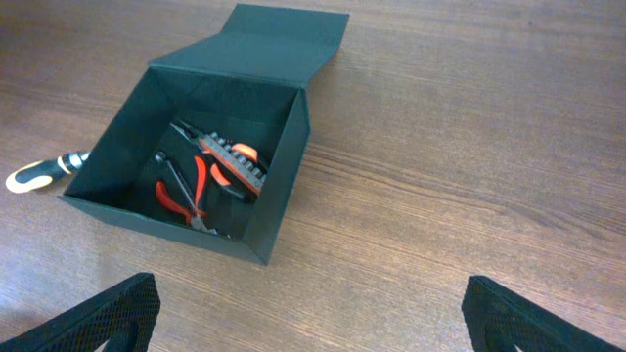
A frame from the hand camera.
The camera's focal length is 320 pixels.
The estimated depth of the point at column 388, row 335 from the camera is 298 mm.
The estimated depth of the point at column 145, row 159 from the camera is 409 mm.
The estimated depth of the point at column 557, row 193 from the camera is 351 mm.
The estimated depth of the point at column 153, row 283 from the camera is 94 mm.
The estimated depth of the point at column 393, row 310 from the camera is 308 mm.
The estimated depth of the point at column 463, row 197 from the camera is 358 mm.
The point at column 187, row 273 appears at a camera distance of 341 mm.
